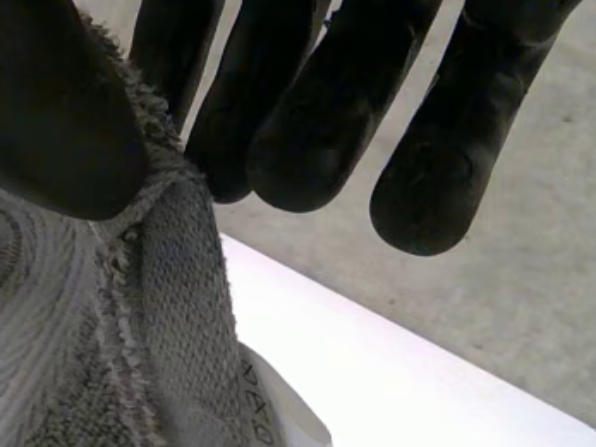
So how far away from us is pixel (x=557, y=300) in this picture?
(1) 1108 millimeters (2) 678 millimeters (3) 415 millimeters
2

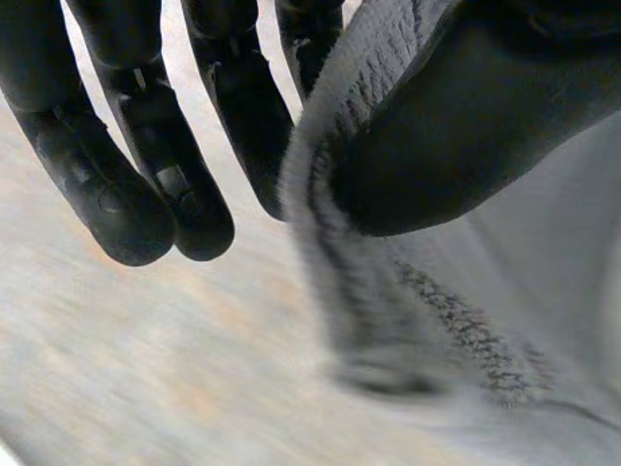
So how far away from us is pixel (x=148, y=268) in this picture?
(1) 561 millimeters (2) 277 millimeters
1

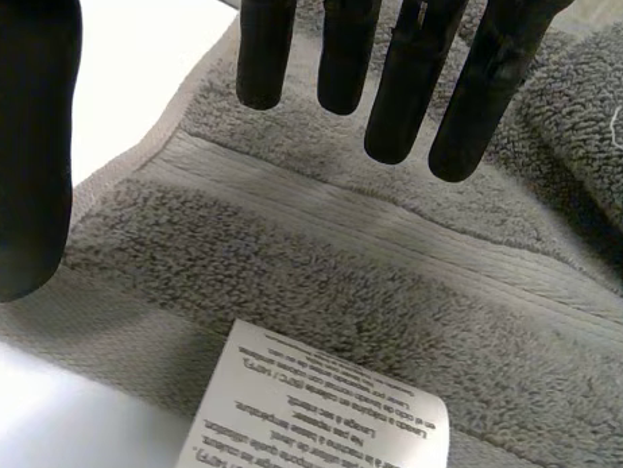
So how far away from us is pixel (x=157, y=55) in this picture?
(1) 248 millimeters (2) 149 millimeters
1

